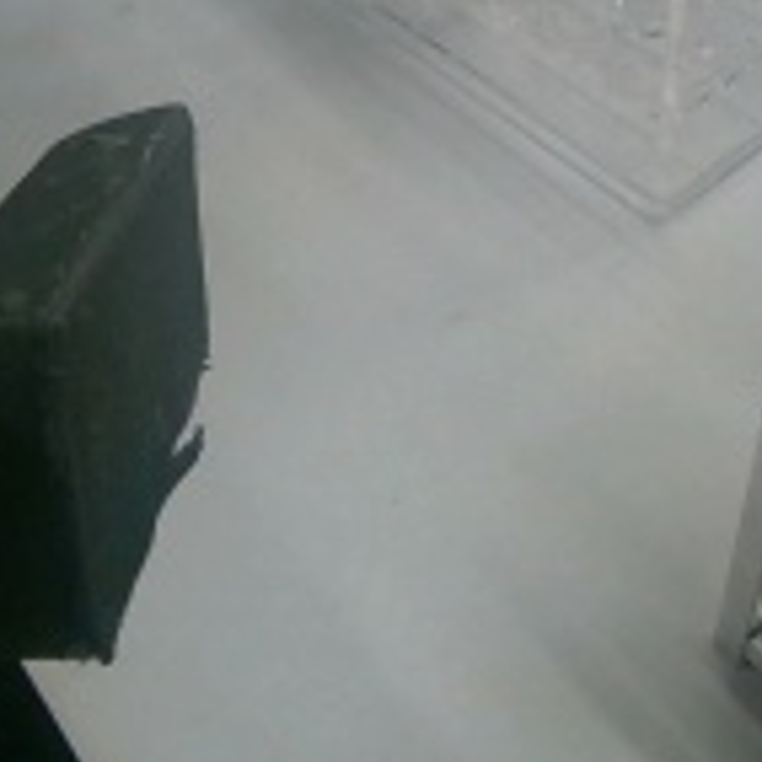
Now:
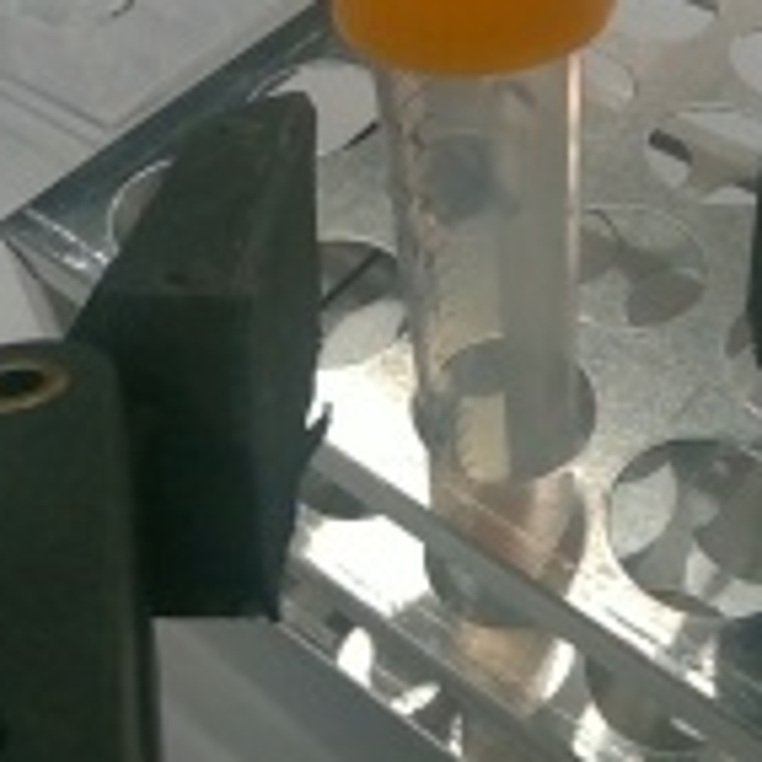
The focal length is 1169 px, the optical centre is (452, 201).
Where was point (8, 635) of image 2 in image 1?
on the gripper
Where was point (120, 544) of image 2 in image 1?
on the gripper
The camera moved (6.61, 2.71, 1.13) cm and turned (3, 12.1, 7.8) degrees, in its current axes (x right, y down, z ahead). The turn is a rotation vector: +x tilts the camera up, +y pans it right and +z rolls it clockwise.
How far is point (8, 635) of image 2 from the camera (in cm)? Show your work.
Match in image 1: it moves with the camera, so can't triangulate
Depth by eye: about 5.4 cm
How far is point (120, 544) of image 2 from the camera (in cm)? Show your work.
Match in image 1: it moves with the camera, so can't triangulate
Depth by eye: about 6.0 cm
